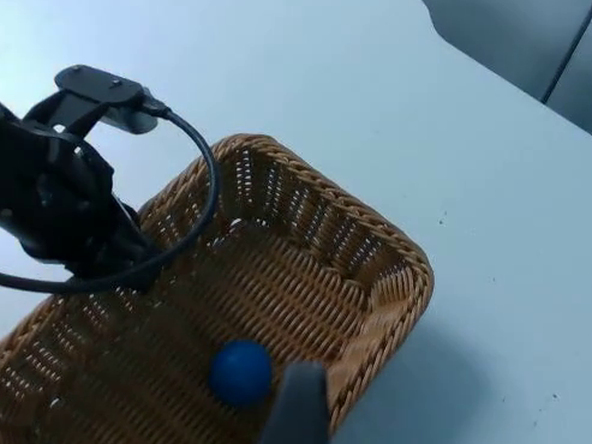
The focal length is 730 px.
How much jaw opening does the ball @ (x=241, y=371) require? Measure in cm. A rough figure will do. Approximately 4 cm.
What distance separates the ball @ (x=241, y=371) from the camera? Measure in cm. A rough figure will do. The ball @ (x=241, y=371) sits about 49 cm away.
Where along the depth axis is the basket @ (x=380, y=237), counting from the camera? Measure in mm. Estimated at 527 mm.
